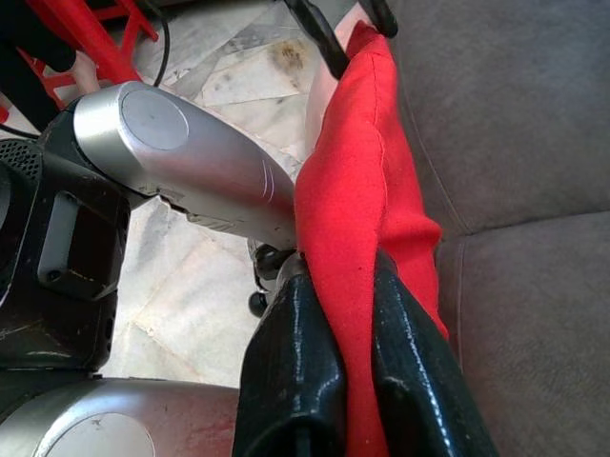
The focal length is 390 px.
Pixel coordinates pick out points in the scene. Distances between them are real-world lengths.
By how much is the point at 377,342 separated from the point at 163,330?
97.2 cm

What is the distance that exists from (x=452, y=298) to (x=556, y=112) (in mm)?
263

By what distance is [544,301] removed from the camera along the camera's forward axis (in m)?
0.393

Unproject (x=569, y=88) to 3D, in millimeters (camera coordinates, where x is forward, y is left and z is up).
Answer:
(485, -333, 169)

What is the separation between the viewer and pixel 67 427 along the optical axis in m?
0.183

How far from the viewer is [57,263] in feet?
0.670

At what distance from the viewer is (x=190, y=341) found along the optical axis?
0.904 metres

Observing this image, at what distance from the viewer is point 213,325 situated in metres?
0.909

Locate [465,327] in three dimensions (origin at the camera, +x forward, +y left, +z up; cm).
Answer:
(43.3, -18.0, -11.8)

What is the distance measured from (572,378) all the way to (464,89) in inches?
15.07

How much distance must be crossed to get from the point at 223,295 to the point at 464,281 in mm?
622

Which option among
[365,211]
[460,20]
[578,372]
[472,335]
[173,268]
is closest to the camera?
[365,211]

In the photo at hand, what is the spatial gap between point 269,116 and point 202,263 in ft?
1.638

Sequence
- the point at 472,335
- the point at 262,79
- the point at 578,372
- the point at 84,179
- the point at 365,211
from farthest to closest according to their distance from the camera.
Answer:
the point at 262,79
the point at 472,335
the point at 578,372
the point at 84,179
the point at 365,211

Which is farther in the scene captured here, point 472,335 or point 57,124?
point 472,335

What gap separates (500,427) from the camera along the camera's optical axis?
34.5 centimetres

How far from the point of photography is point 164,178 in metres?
0.284

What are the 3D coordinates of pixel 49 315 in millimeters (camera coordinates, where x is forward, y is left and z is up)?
(201, 133, -49)

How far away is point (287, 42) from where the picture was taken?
4.370 ft

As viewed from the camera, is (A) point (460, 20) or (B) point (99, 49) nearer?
(A) point (460, 20)

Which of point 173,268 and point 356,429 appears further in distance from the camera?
point 173,268

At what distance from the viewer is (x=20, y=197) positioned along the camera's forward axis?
201 millimetres

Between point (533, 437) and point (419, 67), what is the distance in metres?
0.523
